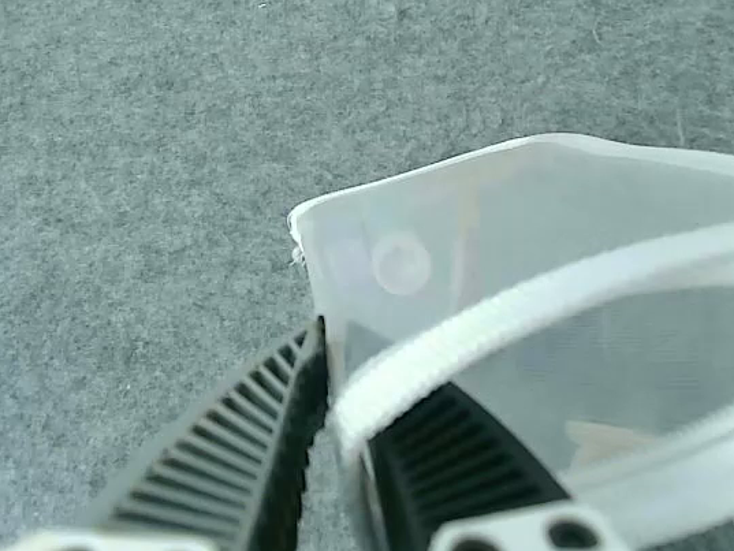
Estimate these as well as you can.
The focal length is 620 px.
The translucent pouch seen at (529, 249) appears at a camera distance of 0.261 metres.
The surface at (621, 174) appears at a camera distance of 0.269 metres.
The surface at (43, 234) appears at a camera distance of 0.308 metres.
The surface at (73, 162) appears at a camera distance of 0.316 metres.
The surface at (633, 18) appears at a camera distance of 0.290 metres.
